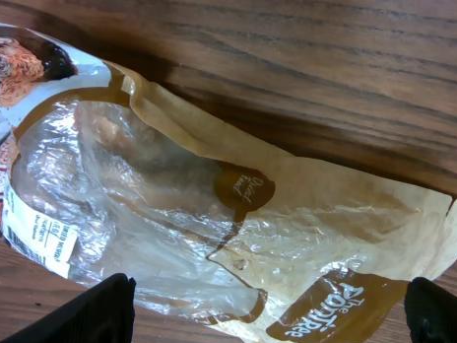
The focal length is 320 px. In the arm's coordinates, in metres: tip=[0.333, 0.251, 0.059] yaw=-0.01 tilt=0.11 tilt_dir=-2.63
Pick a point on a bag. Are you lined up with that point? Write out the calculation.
Bag: at (223, 212)
Spot straight below the gripper: (285, 233)
Offset right in the picture ≈ -0.022 m
Offset up in the picture ≈ 0.009 m
Picture right, in the arm's axes = (cos(yaw), sin(yaw)) = (cos(-0.01), sin(-0.01)) = (1.000, -0.010)
Picture up, in the arm's axes = (-sin(yaw), cos(yaw)) = (0.010, 1.000)
Move = offset right · picture right + offset up · picture up = -0.022 · (1.000, -0.010) + 0.009 · (0.010, 1.000) = (-0.022, 0.009) m
Target = tip + move = (0.333, 0.251) + (-0.022, 0.009) = (0.311, 0.260) m
Distance to move = √((-0.022)² + 0.009²) = 0.024 m
Lined up (within 0.02 m)? 0.024 ≥ 0.02, so no
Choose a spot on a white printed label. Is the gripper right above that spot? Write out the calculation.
White printed label: at (39, 238)
Spot straight below the gripper: (285, 233)
Offset right in the picture ≈ -0.106 m
Offset up in the picture ≈ -0.012 m
Picture right, in the arm's axes = (cos(yaw), sin(yaw)) = (cos(-0.01), sin(-0.01)) = (1.000, -0.010)
Picture up, in the arm's axes = (-sin(yaw), cos(yaw)) = (0.010, 1.000)
Move = offset right · picture right + offset up · picture up = -0.106 · (1.000, -0.010) + (-0.012) · (0.010, 1.000) = (-0.106, -0.011) m
Target = tip + move = (0.333, 0.251) + (-0.106, -0.011) = (0.227, 0.240) m
Distance to move = √((-0.106)² + (-0.011)²) = 0.107 m
Lined up (within 0.02 m)? 0.107 ≥ 0.02, so no
